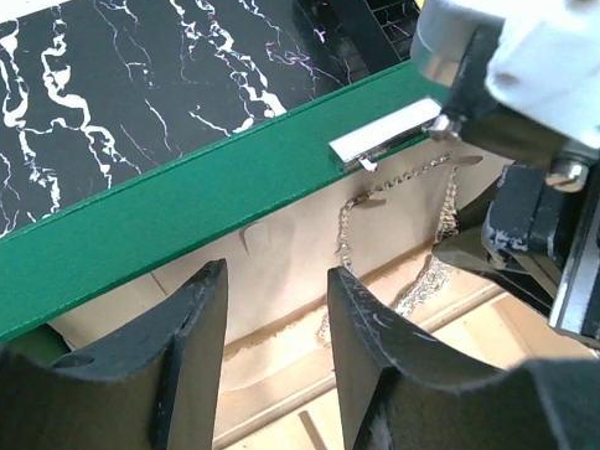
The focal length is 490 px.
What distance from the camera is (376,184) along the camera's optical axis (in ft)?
0.575

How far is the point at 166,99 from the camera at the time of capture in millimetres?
390

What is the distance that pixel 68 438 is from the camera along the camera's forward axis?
4.7 centimetres

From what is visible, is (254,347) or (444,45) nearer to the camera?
(444,45)

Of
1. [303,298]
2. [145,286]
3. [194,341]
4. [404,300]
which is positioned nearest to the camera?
[194,341]

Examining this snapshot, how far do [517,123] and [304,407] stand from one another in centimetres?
22.4

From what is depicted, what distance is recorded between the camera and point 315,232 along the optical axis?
181 mm

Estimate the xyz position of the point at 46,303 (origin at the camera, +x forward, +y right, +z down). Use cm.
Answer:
(11.2, -6.0, 1.8)

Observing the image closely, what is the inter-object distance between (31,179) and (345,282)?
324mm

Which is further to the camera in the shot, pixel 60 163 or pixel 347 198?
pixel 60 163

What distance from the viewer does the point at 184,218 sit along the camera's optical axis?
0.402 ft

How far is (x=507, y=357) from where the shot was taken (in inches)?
12.84

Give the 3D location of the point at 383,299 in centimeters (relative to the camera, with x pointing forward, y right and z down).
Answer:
(24.9, 4.3, 3.8)

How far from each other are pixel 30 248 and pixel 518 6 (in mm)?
118

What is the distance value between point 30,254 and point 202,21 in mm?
354

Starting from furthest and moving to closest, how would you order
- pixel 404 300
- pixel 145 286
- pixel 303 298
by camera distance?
pixel 404 300 > pixel 303 298 > pixel 145 286

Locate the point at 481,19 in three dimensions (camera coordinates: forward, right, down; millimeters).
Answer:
(72, 27, -31)

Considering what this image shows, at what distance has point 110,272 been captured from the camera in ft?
0.380

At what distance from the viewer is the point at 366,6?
0.343m

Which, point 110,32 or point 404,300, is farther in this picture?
point 110,32

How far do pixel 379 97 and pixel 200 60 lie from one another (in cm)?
30.6

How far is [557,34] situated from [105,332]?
15.6 centimetres

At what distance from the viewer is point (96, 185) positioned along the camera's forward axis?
0.361 metres
